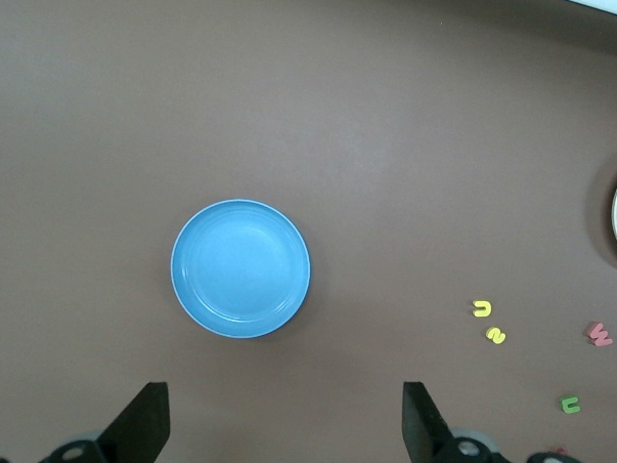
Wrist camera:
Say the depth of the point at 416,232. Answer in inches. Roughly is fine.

Close to 23 in.

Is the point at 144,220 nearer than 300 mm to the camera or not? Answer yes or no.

No.

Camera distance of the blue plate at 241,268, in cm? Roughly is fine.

Its depth is about 58 cm.

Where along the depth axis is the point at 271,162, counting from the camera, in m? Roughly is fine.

The camera is 0.57 m from the point at 271,162.

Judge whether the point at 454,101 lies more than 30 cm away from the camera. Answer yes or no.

Yes.

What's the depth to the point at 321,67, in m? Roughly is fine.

The camera is 0.56 m from the point at 321,67.

